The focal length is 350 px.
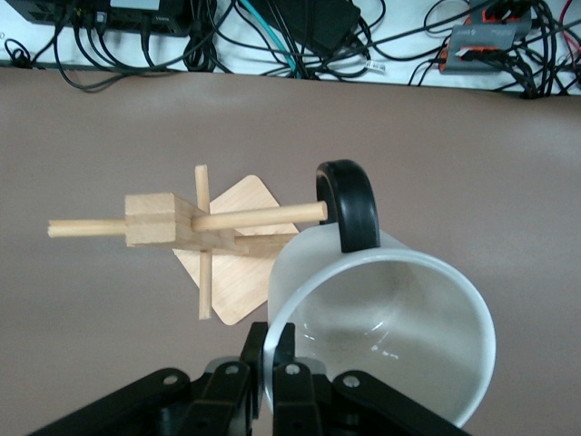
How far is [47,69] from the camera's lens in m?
0.543

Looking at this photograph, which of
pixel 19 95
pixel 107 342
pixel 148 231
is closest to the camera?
pixel 148 231

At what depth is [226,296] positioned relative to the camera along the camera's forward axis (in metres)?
0.494

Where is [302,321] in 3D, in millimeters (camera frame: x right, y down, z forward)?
(6, 64, 225)

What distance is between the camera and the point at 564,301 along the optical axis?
0.506 metres

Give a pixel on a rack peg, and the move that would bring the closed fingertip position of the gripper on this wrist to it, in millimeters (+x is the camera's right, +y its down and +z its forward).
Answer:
[263, 216], offset (-6, -65, 29)

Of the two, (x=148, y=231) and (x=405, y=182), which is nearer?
(x=148, y=231)

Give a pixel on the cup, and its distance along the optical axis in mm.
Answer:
(390, 318), 213 mm

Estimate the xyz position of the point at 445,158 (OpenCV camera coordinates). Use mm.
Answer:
(230, -96, 530)

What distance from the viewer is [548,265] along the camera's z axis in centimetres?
51.2

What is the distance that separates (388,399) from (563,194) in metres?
0.577

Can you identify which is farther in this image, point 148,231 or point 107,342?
point 107,342

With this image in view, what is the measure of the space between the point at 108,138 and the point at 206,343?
33.8cm

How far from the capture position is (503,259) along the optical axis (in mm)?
513

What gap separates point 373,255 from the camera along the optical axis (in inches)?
5.34

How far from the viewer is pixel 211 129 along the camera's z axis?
53.1 centimetres

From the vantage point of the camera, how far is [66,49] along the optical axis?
54.6 centimetres

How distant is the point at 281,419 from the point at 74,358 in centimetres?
52.5

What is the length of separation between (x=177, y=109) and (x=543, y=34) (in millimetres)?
583
